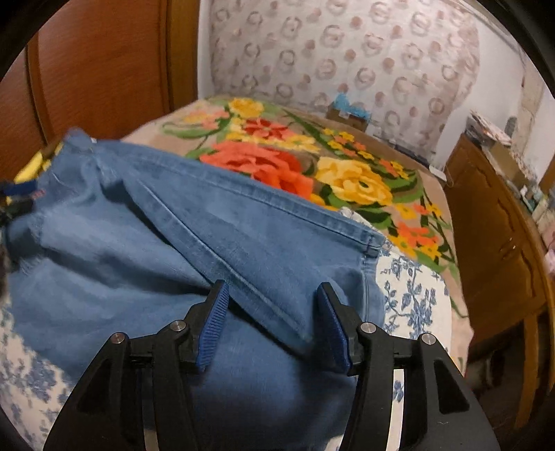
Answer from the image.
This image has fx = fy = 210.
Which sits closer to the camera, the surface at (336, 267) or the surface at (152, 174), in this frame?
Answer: the surface at (336, 267)
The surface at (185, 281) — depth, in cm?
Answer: 12.1cm
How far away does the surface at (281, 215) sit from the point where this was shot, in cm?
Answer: 19.9cm
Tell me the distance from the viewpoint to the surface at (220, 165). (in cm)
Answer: 69.2cm
